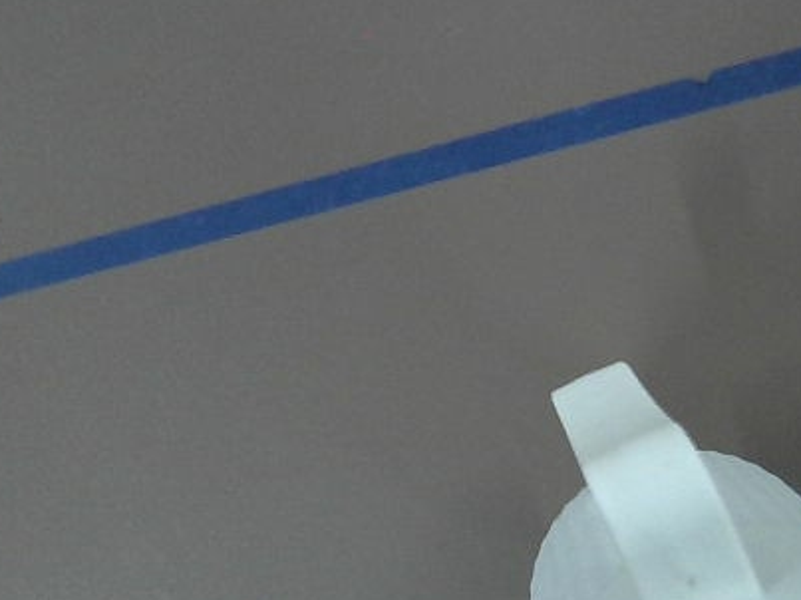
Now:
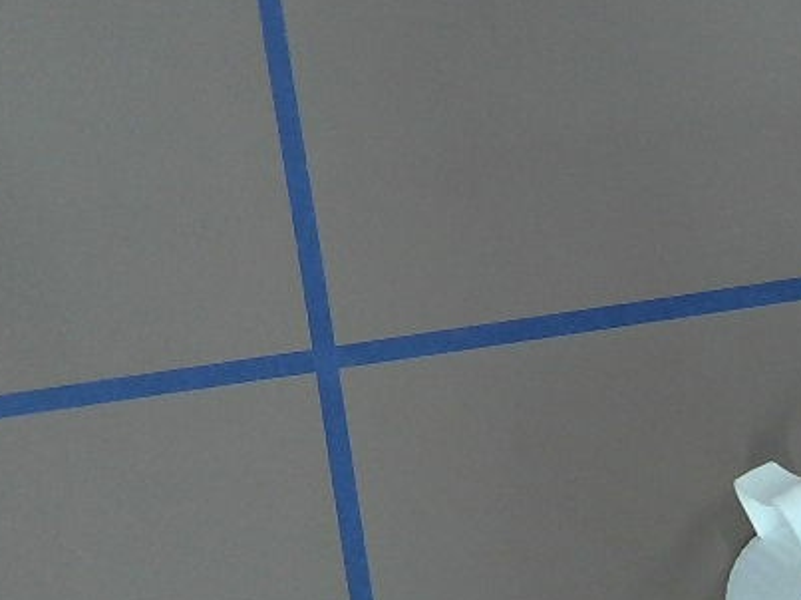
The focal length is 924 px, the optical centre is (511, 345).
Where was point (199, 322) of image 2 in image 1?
out of view
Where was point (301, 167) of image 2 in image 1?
out of view
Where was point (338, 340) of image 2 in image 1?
out of view
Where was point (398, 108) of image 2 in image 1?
out of view
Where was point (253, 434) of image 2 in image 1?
out of view
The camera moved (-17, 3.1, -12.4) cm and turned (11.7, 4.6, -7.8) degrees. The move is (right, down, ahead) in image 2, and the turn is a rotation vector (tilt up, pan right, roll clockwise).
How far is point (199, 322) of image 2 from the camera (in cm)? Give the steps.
In image 1: out of view, so can't triangulate
Estimated depth: about 37.8 cm
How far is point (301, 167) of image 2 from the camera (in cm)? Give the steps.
In image 1: out of view, so can't triangulate
Estimated depth: about 37.8 cm
